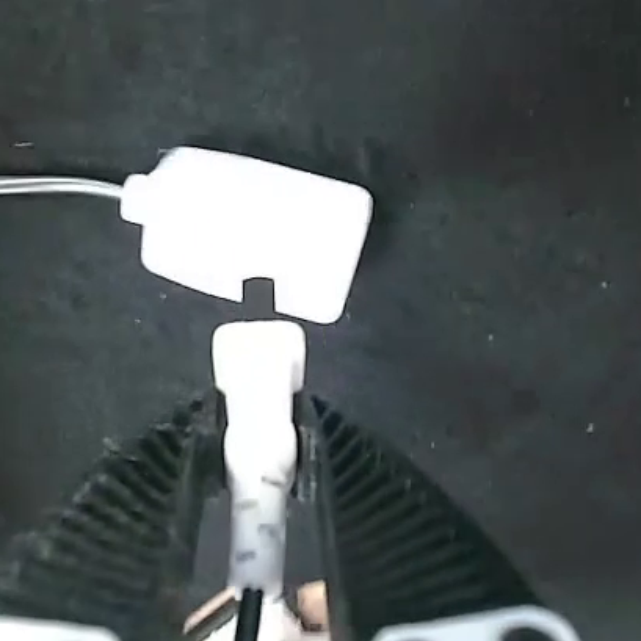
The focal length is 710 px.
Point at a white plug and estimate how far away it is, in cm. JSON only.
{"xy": [259, 361], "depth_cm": 12.5}
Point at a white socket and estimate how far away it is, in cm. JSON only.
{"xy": [251, 235], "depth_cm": 16.1}
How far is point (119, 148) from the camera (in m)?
0.170
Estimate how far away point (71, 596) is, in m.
0.084
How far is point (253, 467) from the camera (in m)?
0.120
